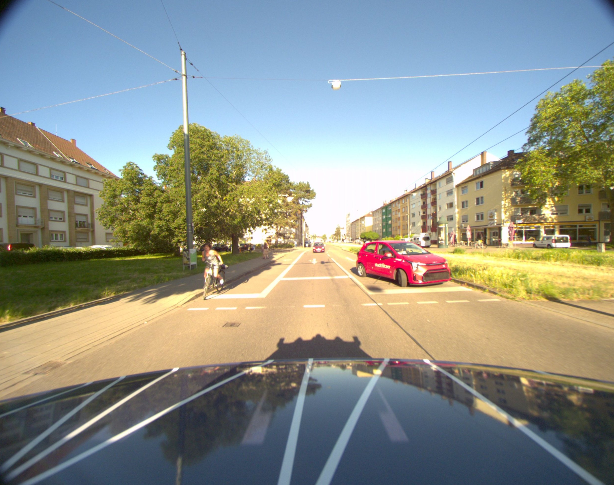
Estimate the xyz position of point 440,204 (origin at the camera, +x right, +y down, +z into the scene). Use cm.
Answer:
(3128, -878, 5218)

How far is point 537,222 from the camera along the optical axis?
110 ft

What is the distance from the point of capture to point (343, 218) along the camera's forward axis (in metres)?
54.2

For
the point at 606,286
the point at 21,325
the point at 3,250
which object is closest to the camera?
the point at 21,325

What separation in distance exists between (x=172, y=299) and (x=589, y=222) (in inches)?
2012

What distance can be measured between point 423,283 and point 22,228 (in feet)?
158

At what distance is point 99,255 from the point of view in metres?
23.6

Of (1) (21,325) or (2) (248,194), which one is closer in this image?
(1) (21,325)

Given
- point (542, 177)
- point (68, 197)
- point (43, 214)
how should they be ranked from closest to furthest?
point (542, 177)
point (43, 214)
point (68, 197)

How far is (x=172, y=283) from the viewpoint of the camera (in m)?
9.30

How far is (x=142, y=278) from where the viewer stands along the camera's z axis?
1026 centimetres

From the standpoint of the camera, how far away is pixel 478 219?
40.9 meters

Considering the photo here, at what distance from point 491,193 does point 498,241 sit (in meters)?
8.83

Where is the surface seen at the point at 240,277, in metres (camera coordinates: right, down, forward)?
(-3.15, 1.68, 10.75)

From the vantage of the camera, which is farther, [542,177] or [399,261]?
[542,177]

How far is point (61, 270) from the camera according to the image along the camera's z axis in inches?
547

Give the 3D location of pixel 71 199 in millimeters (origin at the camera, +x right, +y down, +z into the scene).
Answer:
(-37569, -6812, 36823)

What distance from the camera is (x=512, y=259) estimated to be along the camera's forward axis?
44.8 feet

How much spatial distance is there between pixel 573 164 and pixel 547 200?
7.84 meters

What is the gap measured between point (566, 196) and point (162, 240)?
174 ft

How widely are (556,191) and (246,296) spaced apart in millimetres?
47778

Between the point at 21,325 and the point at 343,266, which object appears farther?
the point at 343,266

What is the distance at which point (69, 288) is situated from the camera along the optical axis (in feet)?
27.1
